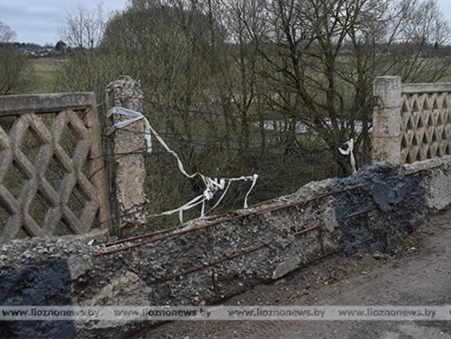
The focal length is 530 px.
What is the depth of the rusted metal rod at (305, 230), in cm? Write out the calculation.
Endpoints: (293, 235), (321, 224)
Real size ≈ 28.5 cm
Apparent size = √((321 - 293)² + (235 - 224)²) = 30 px
Distance = focal length × real size / apparent size = 530 × 28.5 / 30 = 503.5 cm
